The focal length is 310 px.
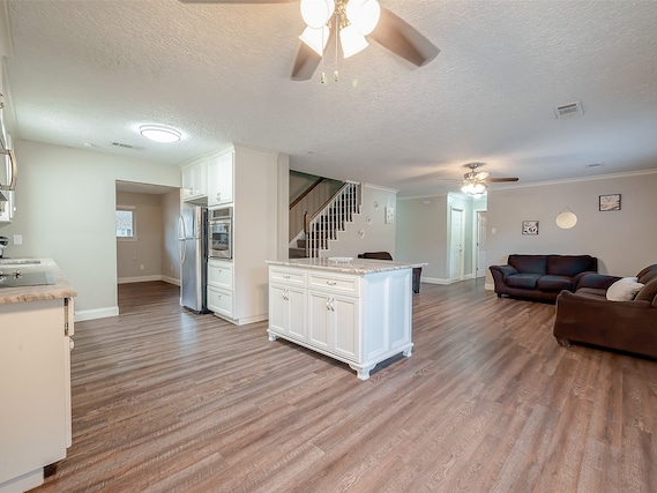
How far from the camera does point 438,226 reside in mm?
7952

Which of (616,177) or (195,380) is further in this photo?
(616,177)

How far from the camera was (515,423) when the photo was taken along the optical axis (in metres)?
1.98

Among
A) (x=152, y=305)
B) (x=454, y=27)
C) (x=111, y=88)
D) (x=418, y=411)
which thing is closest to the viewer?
(x=454, y=27)

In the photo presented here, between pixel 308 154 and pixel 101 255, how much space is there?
11.0 feet

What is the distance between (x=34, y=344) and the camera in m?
1.49

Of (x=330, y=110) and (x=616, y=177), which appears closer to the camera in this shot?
(x=330, y=110)

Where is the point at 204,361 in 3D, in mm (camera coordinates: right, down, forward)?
(-1170, 1098, 2977)

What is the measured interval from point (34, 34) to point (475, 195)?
560 centimetres

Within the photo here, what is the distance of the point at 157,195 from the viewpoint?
8.28 meters

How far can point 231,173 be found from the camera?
13.6 ft

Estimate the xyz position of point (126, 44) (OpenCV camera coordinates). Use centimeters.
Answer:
(-127, -127, 198)

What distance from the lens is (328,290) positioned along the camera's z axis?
287cm

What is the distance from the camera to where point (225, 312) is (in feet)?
14.2

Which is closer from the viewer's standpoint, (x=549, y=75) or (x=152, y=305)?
(x=549, y=75)

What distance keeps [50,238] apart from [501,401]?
17.9 ft

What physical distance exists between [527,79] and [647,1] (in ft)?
2.46

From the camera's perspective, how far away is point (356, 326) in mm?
2641

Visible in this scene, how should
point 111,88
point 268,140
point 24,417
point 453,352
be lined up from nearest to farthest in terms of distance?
point 24,417 → point 111,88 → point 453,352 → point 268,140

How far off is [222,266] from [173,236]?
159 inches

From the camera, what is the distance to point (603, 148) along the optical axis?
3.94 meters

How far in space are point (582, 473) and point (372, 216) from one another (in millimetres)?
5870

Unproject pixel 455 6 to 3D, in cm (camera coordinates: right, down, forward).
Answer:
(66, -125, 159)
